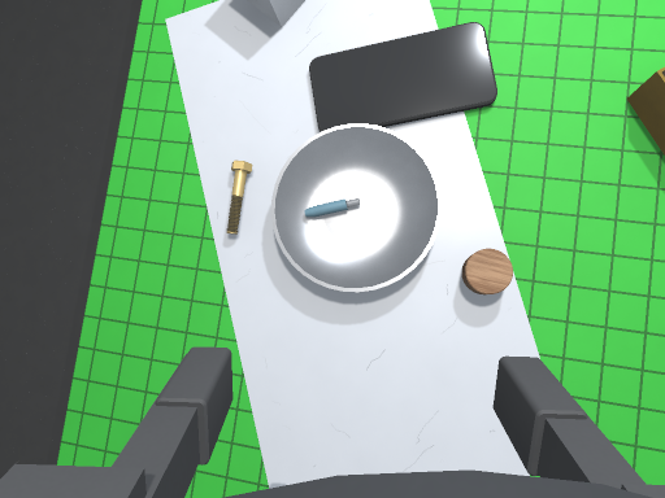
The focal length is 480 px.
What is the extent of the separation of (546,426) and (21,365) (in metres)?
1.716

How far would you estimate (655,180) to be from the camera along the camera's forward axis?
1.165 feet

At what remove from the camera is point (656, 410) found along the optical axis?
0.339 metres

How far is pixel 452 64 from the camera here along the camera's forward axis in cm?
37.8

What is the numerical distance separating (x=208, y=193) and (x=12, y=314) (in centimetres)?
141.2

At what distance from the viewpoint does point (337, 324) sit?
0.379 meters

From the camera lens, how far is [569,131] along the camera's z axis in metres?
0.368

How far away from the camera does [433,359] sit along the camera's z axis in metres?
0.365

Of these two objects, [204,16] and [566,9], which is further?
[204,16]

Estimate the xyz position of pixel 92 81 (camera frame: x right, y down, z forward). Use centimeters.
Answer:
(-76.6, -53.7, 151.8)

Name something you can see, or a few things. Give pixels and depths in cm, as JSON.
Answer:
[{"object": "plug", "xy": [331, 208], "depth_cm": 37.4}, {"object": "bolt", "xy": [238, 193], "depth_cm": 39.0}, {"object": "cylinder", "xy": [487, 271], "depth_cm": 34.1}, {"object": "phone", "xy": [404, 78], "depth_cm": 38.3}, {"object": "bowl", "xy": [368, 227], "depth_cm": 37.9}]

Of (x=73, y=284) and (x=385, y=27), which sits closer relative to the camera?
(x=385, y=27)

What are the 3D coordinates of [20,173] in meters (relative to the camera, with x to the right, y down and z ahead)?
(-1.002, -0.244, 1.523)

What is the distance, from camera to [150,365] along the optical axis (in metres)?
0.400

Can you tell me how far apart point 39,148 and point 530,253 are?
5.327ft

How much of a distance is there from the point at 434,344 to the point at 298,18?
29.7 centimetres

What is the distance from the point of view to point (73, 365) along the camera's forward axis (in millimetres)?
1427

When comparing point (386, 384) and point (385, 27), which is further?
point (385, 27)
